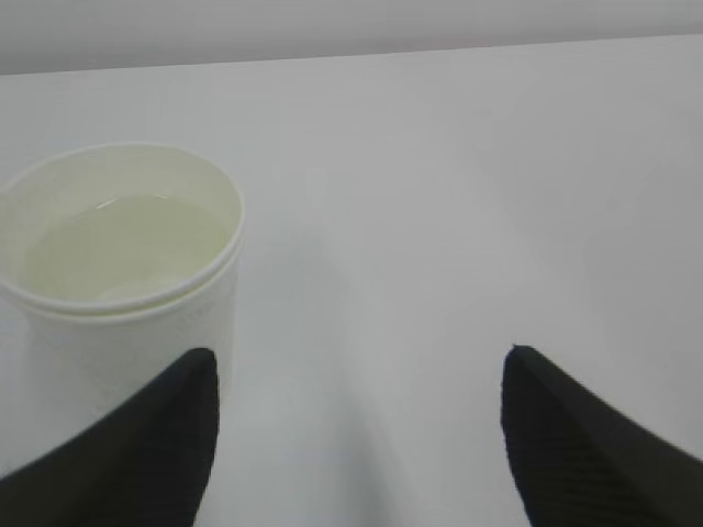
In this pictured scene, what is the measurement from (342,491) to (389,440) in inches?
1.01

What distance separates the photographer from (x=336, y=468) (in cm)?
19.1

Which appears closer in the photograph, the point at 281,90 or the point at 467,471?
the point at 467,471

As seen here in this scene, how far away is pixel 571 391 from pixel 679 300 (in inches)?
8.42

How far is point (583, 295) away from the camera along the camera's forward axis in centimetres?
26.4

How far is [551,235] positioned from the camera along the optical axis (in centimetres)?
29.7

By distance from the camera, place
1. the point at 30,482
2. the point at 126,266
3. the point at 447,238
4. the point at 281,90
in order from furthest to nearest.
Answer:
1. the point at 281,90
2. the point at 447,238
3. the point at 126,266
4. the point at 30,482

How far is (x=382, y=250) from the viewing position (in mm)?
276

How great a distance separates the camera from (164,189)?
0.606 ft

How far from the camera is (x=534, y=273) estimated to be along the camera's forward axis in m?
0.273

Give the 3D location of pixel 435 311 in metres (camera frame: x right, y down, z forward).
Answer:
(0.039, 0.030, 0.249)

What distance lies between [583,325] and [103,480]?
8.93 inches

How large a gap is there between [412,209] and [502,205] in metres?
0.054

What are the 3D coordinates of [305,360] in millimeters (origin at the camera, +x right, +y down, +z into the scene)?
(-19, 48, 223)

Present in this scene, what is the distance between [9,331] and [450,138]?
271 mm

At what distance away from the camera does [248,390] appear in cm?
21.1

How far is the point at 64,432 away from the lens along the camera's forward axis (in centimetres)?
19.3

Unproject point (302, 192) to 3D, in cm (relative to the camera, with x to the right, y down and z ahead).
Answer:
(-2.8, -3.0, 30.6)

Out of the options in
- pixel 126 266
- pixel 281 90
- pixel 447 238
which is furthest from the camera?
pixel 281 90

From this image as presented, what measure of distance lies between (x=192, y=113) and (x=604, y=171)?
270 millimetres

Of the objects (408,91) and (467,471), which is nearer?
(467,471)

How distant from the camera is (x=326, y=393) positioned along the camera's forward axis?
212 millimetres

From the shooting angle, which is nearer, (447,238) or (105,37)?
(447,238)
